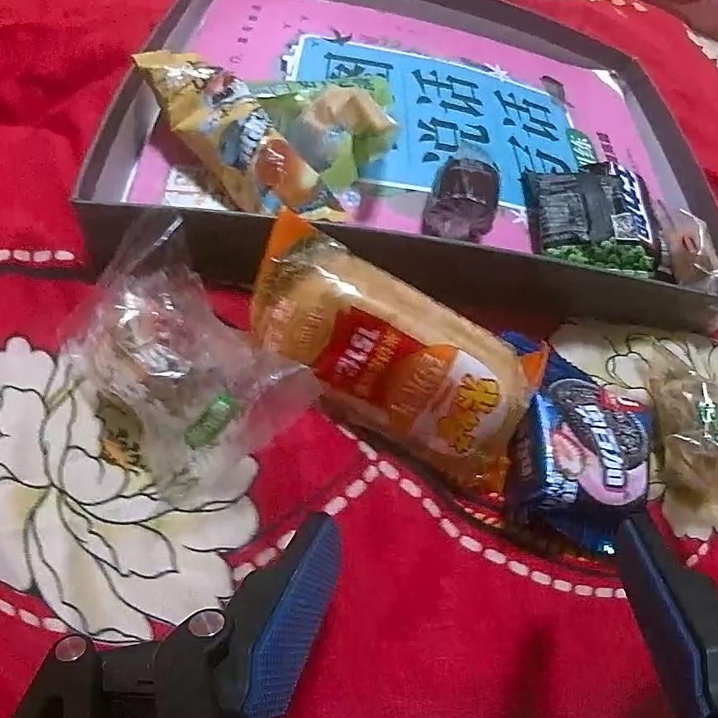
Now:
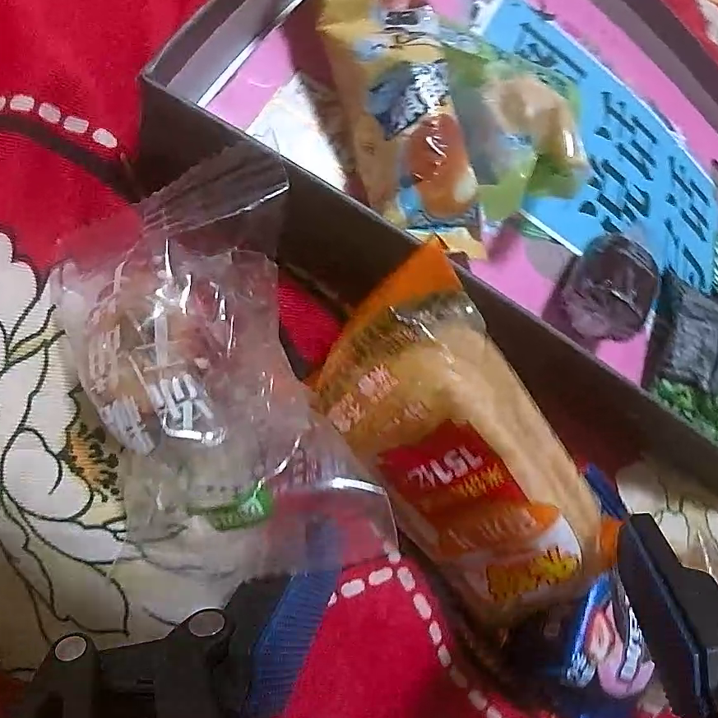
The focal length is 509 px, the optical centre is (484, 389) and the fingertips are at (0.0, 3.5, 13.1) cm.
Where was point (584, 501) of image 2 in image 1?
[489, 343]
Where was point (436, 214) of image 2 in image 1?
[295, 204]
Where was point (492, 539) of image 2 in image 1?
[422, 394]
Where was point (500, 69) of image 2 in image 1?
[308, 94]
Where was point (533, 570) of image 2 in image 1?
[463, 404]
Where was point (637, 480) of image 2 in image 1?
[576, 339]
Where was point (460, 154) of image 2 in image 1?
[295, 159]
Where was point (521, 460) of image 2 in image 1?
[407, 321]
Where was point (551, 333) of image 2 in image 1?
[413, 240]
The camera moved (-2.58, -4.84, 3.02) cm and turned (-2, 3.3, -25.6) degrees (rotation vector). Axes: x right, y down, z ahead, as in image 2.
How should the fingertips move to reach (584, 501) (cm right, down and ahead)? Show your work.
In image 1: (489, 343)
Lens distortion: small
Without the rotation = (489, 343) rotated by (2, -3.3, 25.6) degrees = (484, 326)
Shift in y = 326 - 501 = -175 px
Pixels from centre = 326 - 389 = -63 px
Depth = (focal length * move down - pixels from centre * move ahead) / shift = (509 * (-4.84) - (-63) * 3.02) / (-175) = (-2463.56 - (-190.26)) / (-175) = -2273.3 / (-175) = 13.0 cm
Right of the camera = (x - centre x) * depth / focal length = (584 - 484) * 13.0 / 509 = 2.6 cm
Down from the camera = (y - centre y) * depth / focal length = (501 - 389) * 13.0 / 509 = 2.9 cm
From the fingertips = (right, down, depth) - fingertips = (2.6, 2.9, 13.0) - (0.0, 3.5, 13.1) = (2.6, -0.6, -0.1) cm
Between the fingers? maybe
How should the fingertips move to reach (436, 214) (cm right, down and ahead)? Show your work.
In image 1: (295, 204)
Lens distortion: too large to triangulate
Estimated depth ~ 11.7 cm
Right of the camera ~ -1.2 cm
Down from the camera ~ -4.2 cm
From the fingertips = (right, down, depth) - fingertips = (-1.2, -4.2, 11.7) - (0.0, 3.5, 13.1) = (-1.2, -7.7, -1.4) cm
Between the fingers? no
